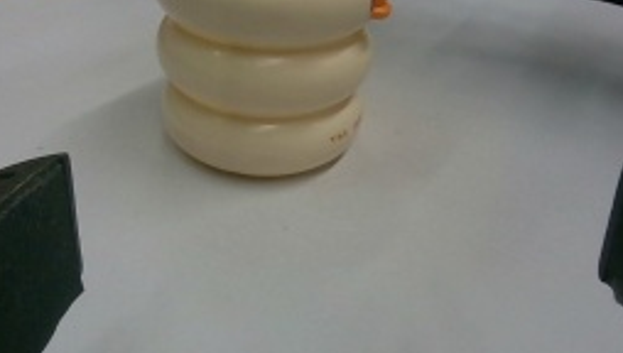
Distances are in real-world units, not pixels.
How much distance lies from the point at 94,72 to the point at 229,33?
0.162m

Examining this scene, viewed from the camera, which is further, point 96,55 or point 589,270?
point 96,55

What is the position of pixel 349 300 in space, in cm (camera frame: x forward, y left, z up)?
(20.5, -1.4, -4.7)

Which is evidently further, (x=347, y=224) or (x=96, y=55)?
(x=96, y=55)

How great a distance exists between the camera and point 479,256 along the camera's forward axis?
0.755 ft

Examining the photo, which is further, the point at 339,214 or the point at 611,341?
the point at 339,214

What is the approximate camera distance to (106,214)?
0.752 ft

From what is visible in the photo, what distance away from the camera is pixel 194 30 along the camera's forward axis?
21.7 centimetres

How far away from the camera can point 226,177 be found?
257mm

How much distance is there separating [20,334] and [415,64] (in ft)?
1.128

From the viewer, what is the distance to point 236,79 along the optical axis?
0.221 m

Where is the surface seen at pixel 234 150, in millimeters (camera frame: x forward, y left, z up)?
(241, 35, 12)

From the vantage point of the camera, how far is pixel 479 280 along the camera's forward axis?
219 millimetres

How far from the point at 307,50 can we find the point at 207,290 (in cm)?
10.4

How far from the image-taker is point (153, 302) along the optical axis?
0.194m

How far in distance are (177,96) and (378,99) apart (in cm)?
13.6

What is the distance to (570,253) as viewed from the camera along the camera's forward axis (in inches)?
9.30

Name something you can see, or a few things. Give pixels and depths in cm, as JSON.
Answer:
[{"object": "cup", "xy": [263, 45], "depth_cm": 21.1}]
